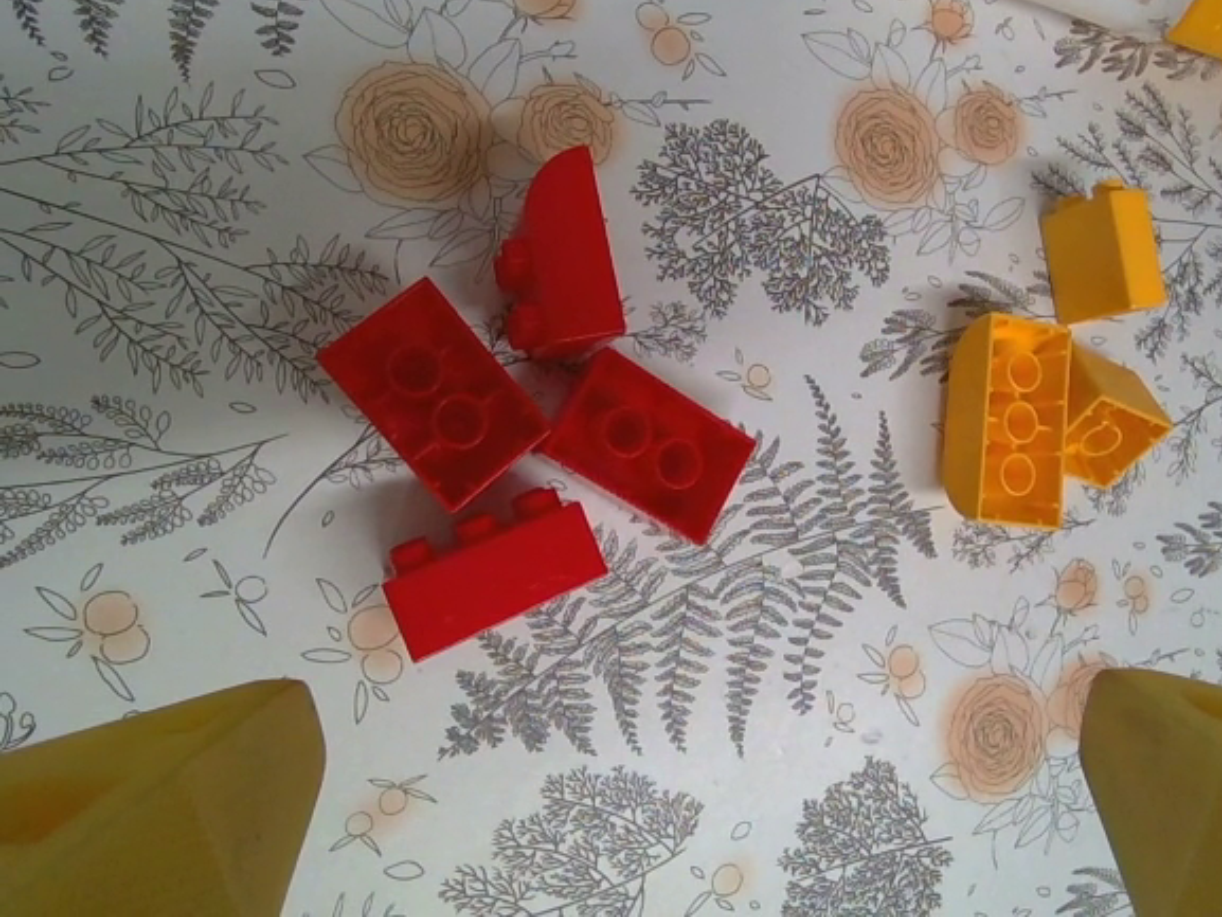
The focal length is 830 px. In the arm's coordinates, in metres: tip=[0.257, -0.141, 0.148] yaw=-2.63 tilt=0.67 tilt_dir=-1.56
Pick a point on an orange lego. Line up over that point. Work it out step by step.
Orange lego: pixel (1009, 365)
Going straight down, the gripper lands at: (541, 612)
Gap right in the picture ≈ 0.145 m
Gap up in the picture ≈ 0.066 m
Picture right, in the arm's axes = (cos(yaw), sin(yaw)) = (cos(-2.63), sin(-2.63)) = (-0.872, -0.490)
Picture up, in the arm's axes = (-sin(yaw), cos(yaw)) = (0.490, -0.872)
Move = gap right * picture right + gap up * picture up = 0.145 * (-0.872, -0.490) + 0.066 * (0.490, -0.872) = (-0.094, -0.129) m
Goal = tip + move = (0.257, -0.141) + (-0.094, -0.129) = (0.163, -0.270) m
Distance to move = sqrt((-0.094)^2 + (-0.129)^2) = 0.160 m
Lined up to begin with (within 0.02 m)? 0.160 >= 0.02, so no
